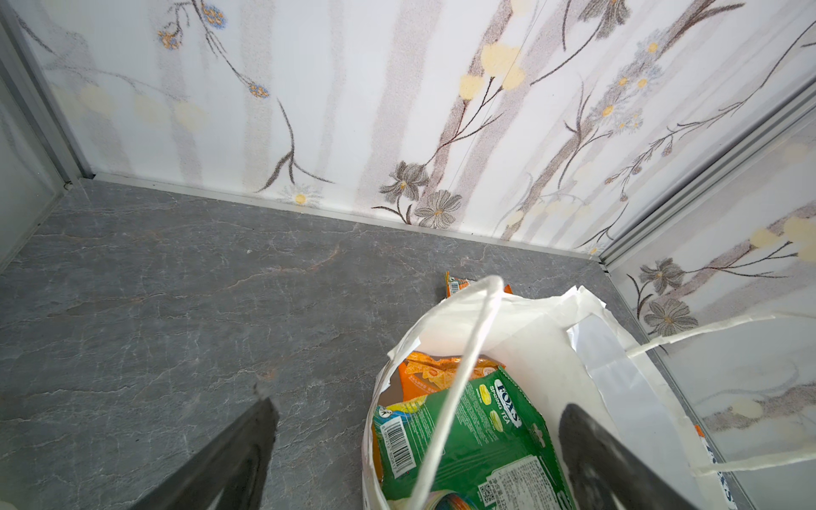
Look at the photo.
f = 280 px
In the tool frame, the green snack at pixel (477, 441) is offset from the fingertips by 5 centimeters right, 15 centimeters down and 8 centimeters forward.
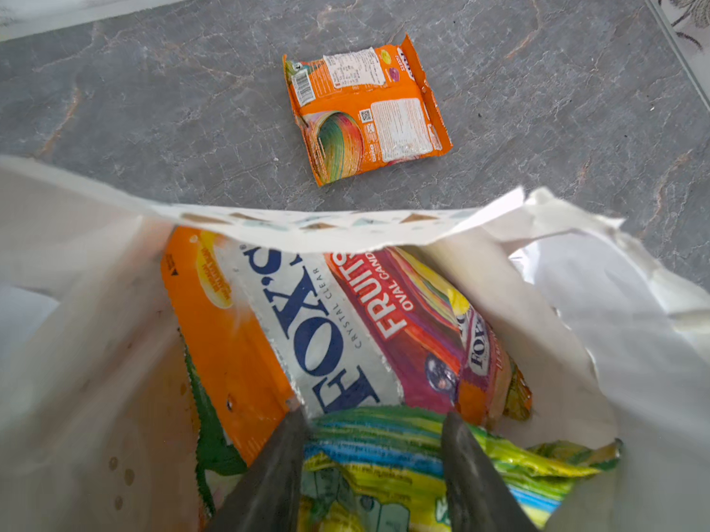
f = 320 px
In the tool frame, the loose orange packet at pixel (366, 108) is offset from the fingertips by 0 centimeters left, 6 centimeters up and 29 centimeters forward.
